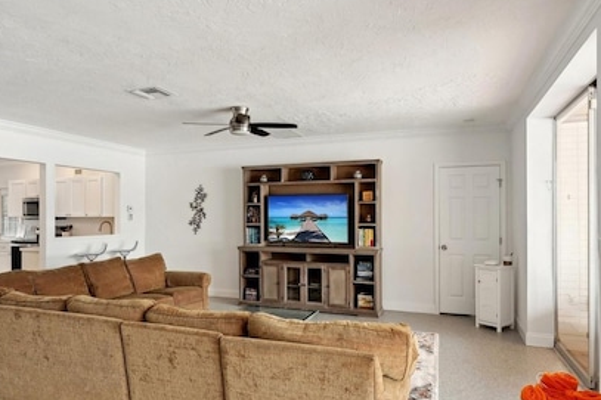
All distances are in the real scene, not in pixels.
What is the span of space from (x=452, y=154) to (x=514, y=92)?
1679mm

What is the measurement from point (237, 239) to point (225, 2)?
15.8ft

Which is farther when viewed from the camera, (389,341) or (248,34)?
(248,34)

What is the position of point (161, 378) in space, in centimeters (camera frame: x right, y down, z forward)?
(-74, 96, 226)

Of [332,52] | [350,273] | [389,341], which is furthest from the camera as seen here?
[350,273]

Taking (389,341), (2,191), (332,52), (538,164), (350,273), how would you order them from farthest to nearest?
1. (2,191)
2. (350,273)
3. (538,164)
4. (332,52)
5. (389,341)

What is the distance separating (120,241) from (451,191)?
5.00 m

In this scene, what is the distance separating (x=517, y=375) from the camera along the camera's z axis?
3658 millimetres

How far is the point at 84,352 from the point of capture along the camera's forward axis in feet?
8.03

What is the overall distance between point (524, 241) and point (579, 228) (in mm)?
502

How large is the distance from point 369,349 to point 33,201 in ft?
24.5

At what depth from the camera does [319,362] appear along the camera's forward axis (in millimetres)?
1937

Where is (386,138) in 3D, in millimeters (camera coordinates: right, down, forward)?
(1148, -830, 6121)

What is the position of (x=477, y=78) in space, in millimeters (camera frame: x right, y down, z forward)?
(1462, -997, 3817)

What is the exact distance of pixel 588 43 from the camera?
266 cm

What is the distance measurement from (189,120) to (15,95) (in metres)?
1.77

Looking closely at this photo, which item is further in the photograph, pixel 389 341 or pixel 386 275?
pixel 386 275

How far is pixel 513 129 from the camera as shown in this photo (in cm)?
548

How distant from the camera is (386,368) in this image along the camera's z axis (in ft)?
7.09

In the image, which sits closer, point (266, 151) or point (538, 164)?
point (538, 164)

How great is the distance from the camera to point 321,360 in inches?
76.2

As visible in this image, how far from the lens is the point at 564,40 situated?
2.95 m

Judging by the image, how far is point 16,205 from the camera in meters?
7.76
